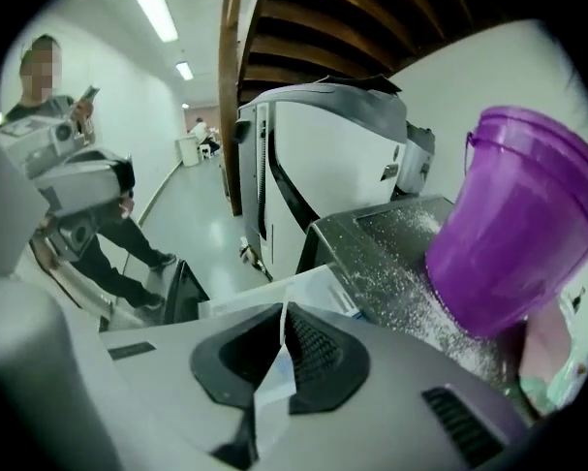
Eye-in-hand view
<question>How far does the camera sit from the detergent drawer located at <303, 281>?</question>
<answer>about 16.5 cm</answer>
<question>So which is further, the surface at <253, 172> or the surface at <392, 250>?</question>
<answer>the surface at <253, 172></answer>
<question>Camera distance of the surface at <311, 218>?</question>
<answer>about 43.4 cm</answer>
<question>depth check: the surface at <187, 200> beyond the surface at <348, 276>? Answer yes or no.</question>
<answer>yes</answer>
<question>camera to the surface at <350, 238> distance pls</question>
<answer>about 15.4 cm</answer>
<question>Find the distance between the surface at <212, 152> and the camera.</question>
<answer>about 353.3 cm</answer>
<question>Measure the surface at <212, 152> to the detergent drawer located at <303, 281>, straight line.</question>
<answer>about 478.6 cm</answer>
